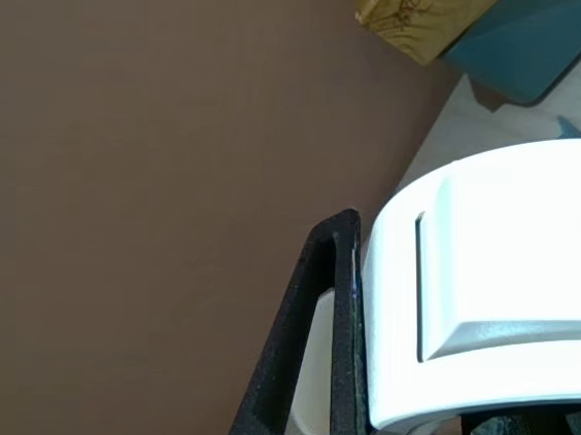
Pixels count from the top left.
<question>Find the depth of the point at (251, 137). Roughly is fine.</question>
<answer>around 52 centimeters</answer>
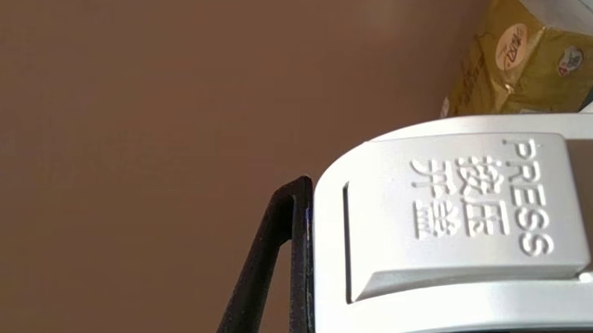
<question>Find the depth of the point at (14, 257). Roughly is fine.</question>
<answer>around 48 centimeters</answer>
